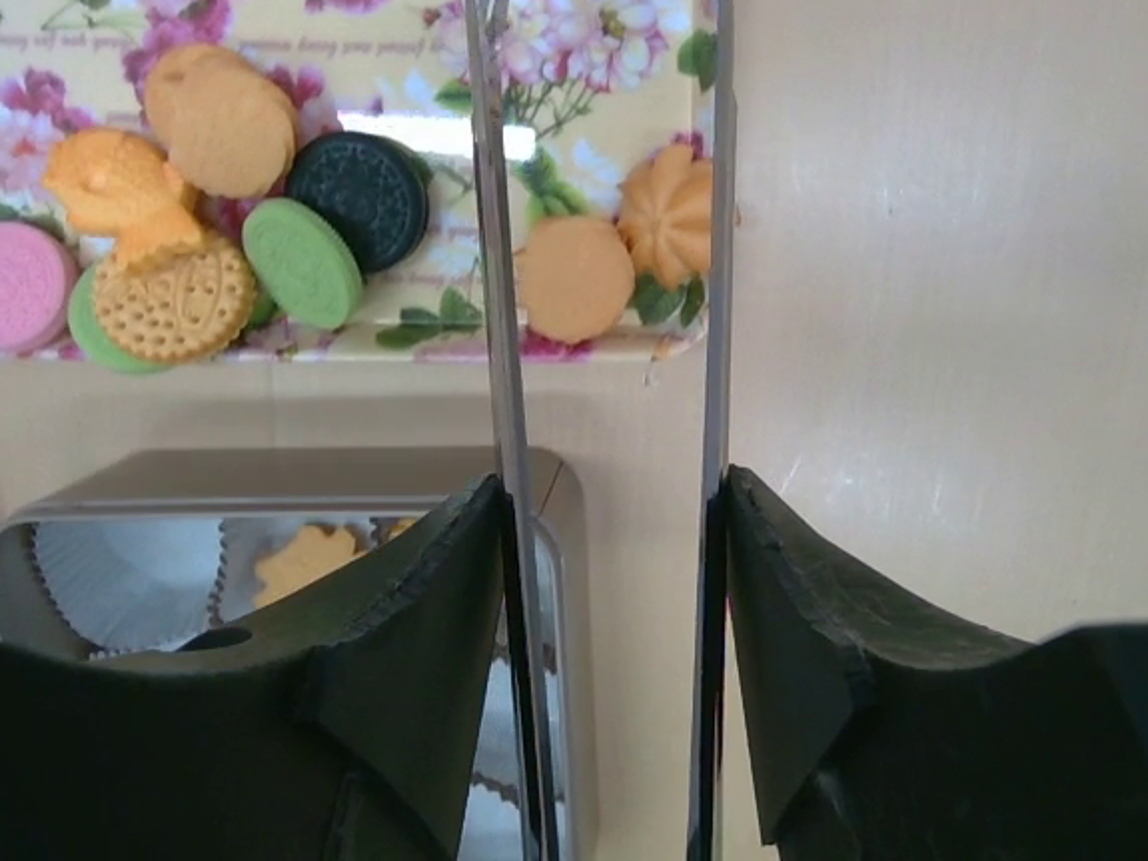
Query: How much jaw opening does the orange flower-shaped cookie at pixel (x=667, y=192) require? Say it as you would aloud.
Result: twenty-nine millimetres
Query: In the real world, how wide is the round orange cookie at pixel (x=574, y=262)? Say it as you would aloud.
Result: thirty-seven millimetres
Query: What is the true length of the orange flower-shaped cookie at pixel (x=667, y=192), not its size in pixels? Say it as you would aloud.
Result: forty-three millimetres
